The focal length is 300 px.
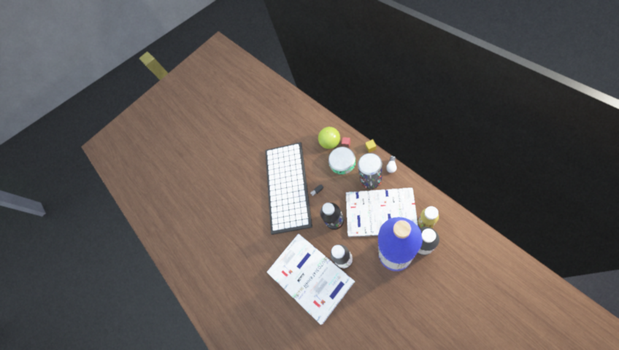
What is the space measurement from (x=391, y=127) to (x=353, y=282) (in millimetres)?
856

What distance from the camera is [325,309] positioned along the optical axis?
0.79 m

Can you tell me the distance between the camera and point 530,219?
1.15 m

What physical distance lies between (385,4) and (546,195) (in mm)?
804

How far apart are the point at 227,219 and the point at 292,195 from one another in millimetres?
234

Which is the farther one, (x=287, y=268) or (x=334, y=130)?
(x=334, y=130)

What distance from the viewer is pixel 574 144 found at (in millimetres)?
763

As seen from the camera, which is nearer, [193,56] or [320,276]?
[320,276]

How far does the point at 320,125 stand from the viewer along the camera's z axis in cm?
104.9

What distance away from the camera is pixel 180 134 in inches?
46.11

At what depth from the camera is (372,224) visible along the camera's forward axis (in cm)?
85.8

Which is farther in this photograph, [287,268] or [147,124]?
[147,124]

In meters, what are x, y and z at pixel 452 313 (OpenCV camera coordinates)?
(0.356, 0.347, 0.743)

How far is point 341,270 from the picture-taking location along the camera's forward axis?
2.672ft

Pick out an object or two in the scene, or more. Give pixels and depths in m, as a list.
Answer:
- can (341,160): 0.936 m
- book (310,278): 0.823 m
- bottle (428,217): 0.746 m

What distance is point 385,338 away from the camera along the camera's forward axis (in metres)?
0.75

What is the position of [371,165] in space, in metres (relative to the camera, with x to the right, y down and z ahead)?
(0.169, -0.027, 0.815)

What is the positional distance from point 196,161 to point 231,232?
32.4cm
